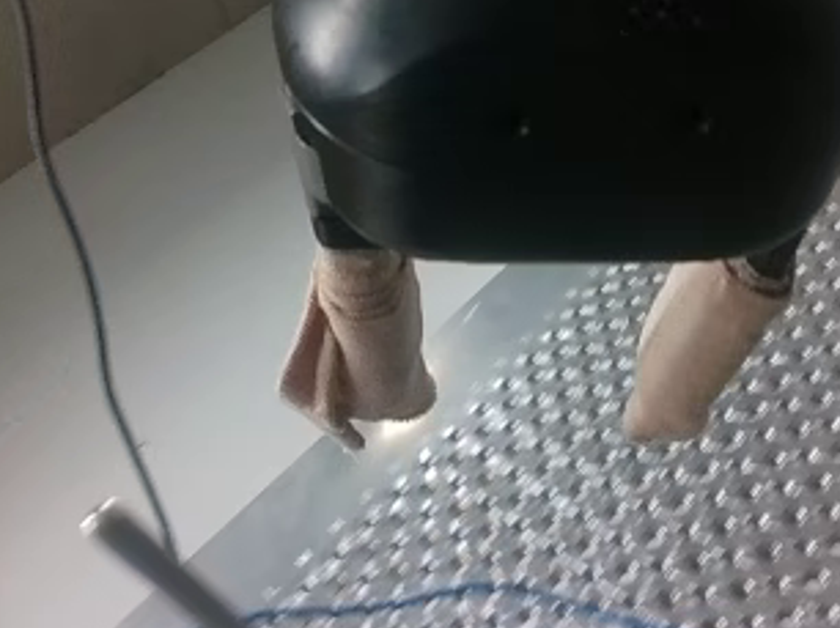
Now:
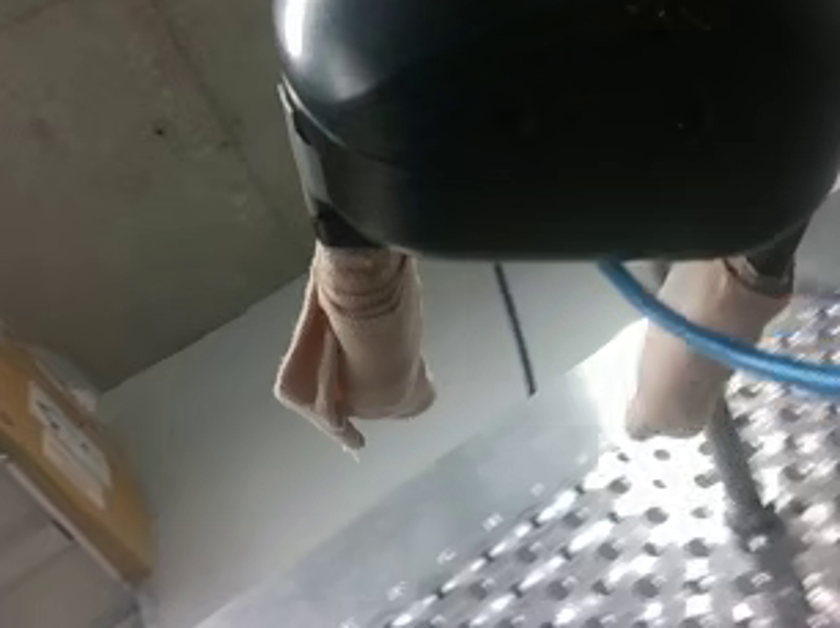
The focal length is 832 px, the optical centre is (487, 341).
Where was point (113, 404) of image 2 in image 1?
out of view
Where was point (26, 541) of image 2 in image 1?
out of view
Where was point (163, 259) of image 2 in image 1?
out of view
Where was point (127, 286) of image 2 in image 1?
out of view
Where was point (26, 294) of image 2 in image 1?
out of view
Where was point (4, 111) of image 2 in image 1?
out of view
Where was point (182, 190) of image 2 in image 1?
out of view
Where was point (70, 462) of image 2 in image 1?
out of view
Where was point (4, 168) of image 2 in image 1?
out of view
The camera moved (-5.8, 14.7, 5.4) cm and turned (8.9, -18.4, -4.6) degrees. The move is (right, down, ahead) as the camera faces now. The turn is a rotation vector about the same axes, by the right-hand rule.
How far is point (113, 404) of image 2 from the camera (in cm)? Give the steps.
Same point in image 1: out of view, so can't triangulate
Depth by eye ~ 220.6 cm
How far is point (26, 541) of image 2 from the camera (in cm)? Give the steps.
Same point in image 1: out of view, so can't triangulate
Depth by eye ~ 129.9 cm
